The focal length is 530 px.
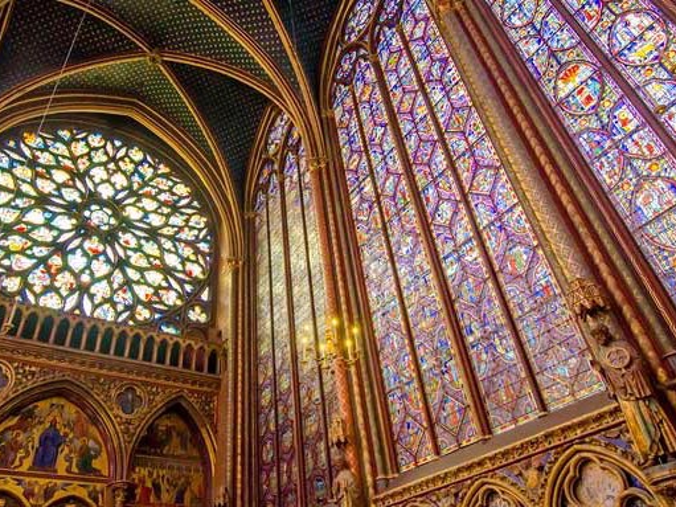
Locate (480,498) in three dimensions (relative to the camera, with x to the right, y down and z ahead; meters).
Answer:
(1.45, 2.53, 5.71)

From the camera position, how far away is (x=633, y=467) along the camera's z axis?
459 cm

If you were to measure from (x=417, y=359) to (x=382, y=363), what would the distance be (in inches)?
28.9

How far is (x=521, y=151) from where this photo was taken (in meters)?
6.26

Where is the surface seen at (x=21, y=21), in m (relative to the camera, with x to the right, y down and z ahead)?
(-7.01, -5.15, 11.18)

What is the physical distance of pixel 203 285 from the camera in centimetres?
1336

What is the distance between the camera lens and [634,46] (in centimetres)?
602

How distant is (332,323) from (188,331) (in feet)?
18.7

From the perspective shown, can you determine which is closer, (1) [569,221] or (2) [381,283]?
(1) [569,221]

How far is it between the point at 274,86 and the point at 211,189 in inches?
138

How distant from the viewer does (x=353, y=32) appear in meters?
11.6

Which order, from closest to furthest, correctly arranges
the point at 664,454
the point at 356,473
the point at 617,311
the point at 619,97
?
the point at 664,454, the point at 617,311, the point at 619,97, the point at 356,473

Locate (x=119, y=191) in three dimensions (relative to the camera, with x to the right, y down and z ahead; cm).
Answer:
(-575, -164, 1355)

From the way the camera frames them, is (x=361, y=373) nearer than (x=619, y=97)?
No

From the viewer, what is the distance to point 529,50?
714 centimetres

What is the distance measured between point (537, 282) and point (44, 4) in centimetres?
1165

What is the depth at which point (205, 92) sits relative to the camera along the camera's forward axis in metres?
13.9

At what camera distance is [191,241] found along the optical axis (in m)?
14.0

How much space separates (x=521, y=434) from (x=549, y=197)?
2448 mm

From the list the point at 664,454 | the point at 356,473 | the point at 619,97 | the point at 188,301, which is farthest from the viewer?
the point at 188,301

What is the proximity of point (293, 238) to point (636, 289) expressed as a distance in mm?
7515

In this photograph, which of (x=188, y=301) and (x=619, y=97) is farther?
(x=188, y=301)

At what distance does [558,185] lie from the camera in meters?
5.85
